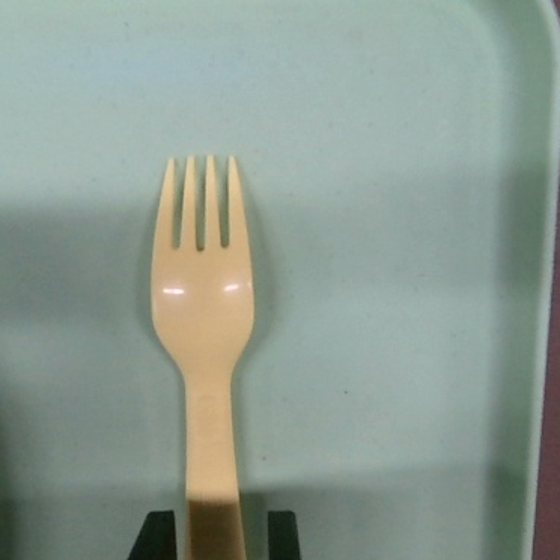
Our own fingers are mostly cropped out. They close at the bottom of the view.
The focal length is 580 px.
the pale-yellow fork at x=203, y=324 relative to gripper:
3 millimeters to the left, then 64 millimeters up, then 13 millimeters back
